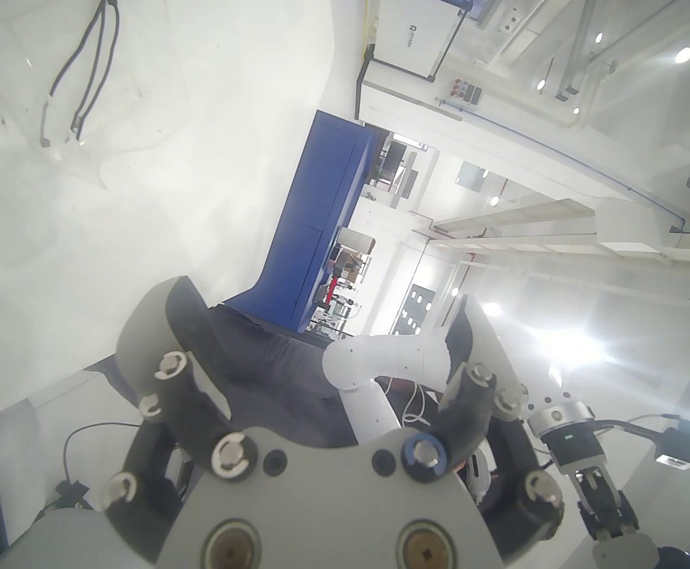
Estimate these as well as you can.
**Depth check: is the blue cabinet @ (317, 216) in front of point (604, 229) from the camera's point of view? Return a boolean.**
true

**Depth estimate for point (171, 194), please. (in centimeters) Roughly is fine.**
27

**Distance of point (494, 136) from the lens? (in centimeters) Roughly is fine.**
430

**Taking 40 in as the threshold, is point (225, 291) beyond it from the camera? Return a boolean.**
false

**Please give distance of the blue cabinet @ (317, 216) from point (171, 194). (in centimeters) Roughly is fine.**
50

